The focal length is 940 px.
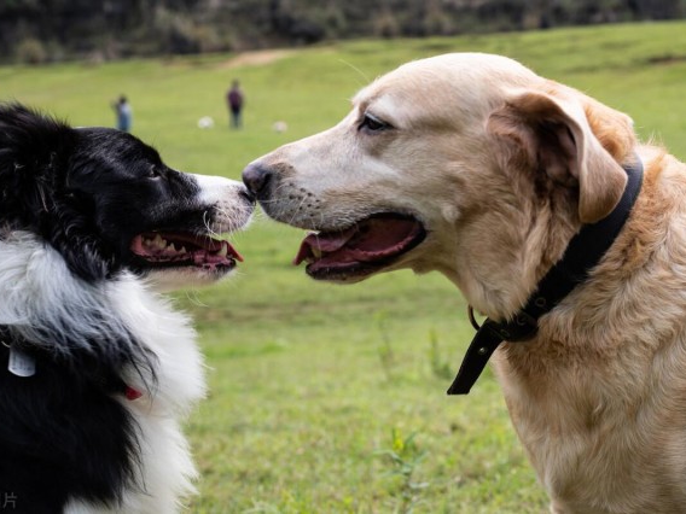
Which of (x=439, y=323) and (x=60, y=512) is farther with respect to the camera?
(x=439, y=323)

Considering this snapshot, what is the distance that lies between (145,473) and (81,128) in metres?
1.42

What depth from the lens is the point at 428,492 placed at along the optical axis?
16.2ft

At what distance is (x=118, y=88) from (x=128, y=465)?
42937 mm

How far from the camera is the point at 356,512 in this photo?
4.64 metres

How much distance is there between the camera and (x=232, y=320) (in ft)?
43.8

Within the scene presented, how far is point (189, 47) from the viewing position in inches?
2236

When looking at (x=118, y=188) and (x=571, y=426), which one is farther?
(x=118, y=188)

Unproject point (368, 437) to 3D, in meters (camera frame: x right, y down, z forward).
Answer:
(0.17, 1.19, 6.20)

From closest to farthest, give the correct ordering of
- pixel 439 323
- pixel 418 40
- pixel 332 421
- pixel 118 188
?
pixel 118 188, pixel 332 421, pixel 439 323, pixel 418 40

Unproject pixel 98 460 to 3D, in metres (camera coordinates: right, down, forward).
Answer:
(-0.89, 0.74, 3.42)

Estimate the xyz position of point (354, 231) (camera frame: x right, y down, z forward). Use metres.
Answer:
(0.04, -0.10, 3.52)

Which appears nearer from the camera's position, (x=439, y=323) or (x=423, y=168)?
(x=423, y=168)

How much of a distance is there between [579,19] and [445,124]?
2185 inches

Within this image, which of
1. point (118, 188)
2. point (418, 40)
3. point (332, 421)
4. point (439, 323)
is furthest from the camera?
point (418, 40)

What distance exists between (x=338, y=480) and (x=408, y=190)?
2.38 metres

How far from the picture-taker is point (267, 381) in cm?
948

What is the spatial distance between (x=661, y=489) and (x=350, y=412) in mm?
4375

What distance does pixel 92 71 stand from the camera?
163 feet

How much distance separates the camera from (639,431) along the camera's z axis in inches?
122

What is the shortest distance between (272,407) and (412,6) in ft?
175

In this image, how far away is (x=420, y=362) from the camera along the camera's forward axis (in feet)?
31.3

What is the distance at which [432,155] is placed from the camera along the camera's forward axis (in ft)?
11.0
